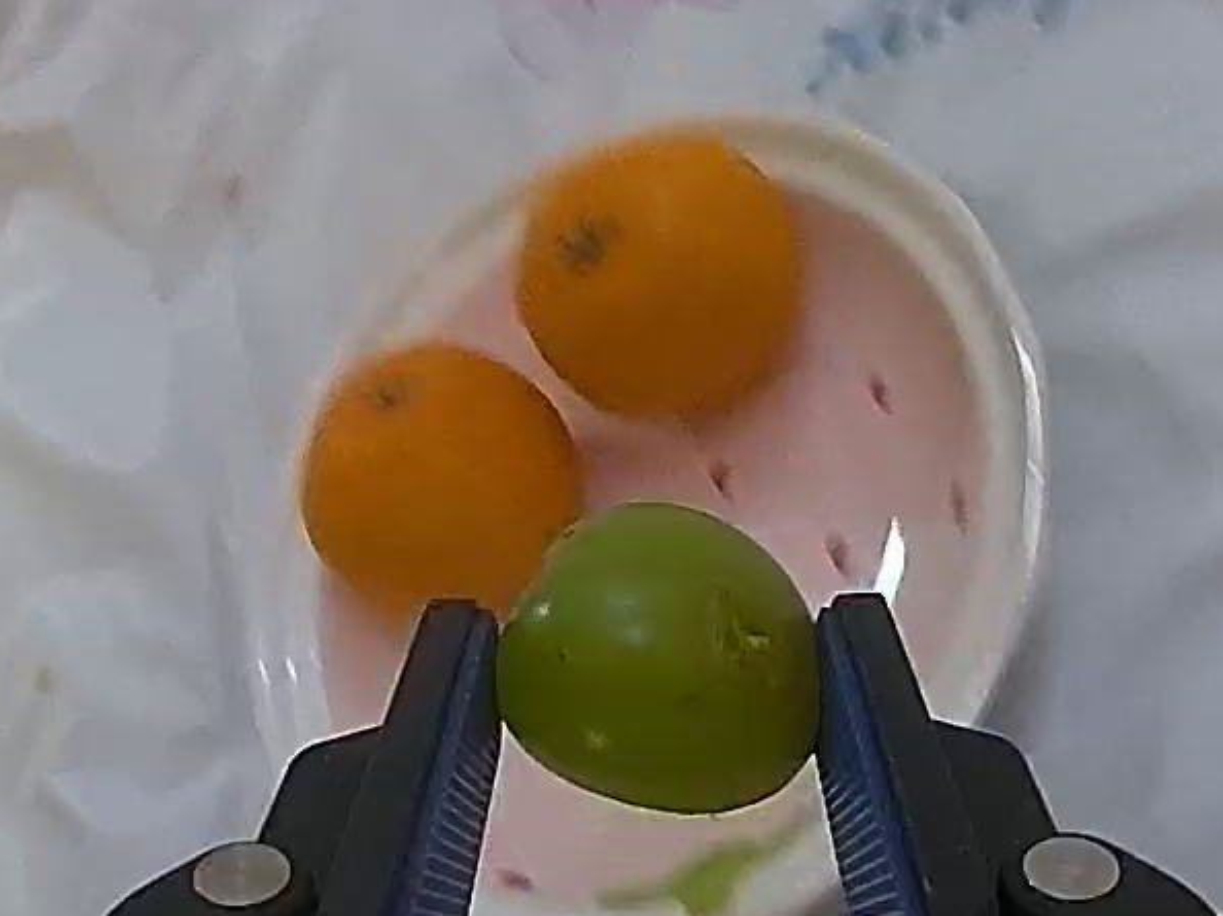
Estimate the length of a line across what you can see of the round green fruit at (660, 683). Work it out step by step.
Real size ~ 2.9 cm
Edge pixels: (605, 794), (737, 531)
Size in pixels = sqrt((737 - 605)**2 + (794 - 531)**2) = 294 px
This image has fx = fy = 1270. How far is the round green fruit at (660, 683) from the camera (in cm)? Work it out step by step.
Distance from the camera = focal length * real size / size in pixels = 1270 * 2.9 / 294 = 12.5 cm
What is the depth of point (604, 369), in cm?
26.5
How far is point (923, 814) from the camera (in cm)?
8.7
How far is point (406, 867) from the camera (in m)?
0.08
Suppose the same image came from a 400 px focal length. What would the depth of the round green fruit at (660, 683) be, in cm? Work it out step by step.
Distance from the camera = focal length * real size / size in pixels = 400 * 2.9 / 294 = 3.9 cm
